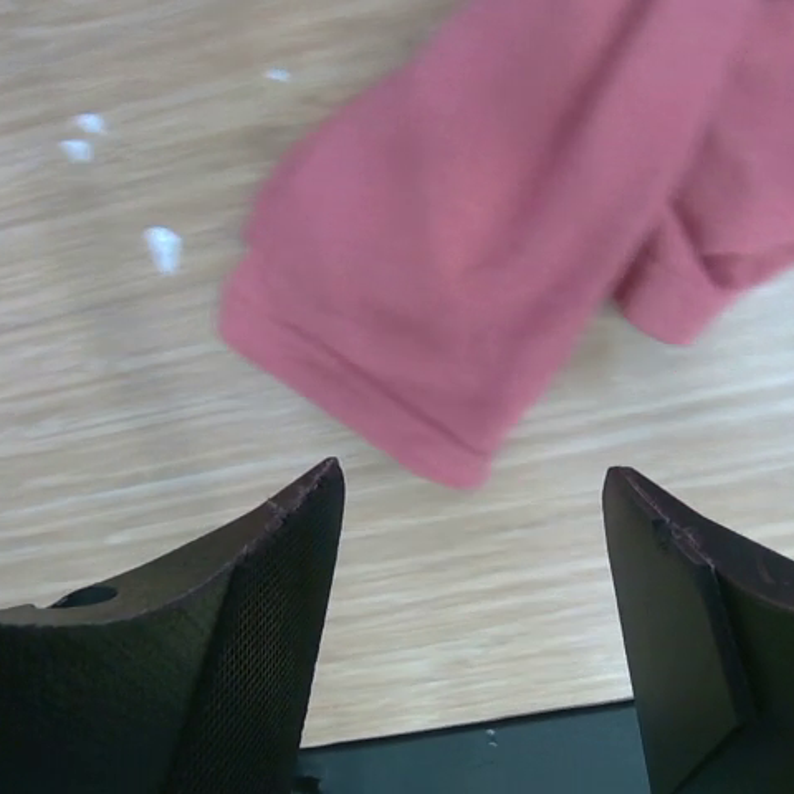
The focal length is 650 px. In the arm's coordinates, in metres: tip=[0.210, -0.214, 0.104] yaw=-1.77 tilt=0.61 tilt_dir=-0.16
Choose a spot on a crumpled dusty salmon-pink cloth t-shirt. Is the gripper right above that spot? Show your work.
Crumpled dusty salmon-pink cloth t-shirt: at (460, 250)
Spot straight below the gripper: (487, 385)
Offset right in the image ~ -0.009 m
Offset up in the image ~ 0.048 m
Image right, in the arm's axes = (cos(yaw), sin(yaw)) = (cos(-1.77), sin(-1.77)) = (-0.198, -0.980)
Image up, in the arm's axes = (-sin(yaw), cos(yaw)) = (0.980, -0.198)
Move = offset right * image right + offset up * image up = -0.009 * (-0.198, -0.980) + 0.048 * (0.980, -0.198) = (0.049, -0.001) m
Target = tip + move = (0.210, -0.214) + (0.049, -0.001) = (0.259, -0.215) m
Length of the move = sqrt(0.049**2 + (-0.001)**2) = 0.049 m
Lined up (within 0.02 m)? 0.049 >= 0.02, so no
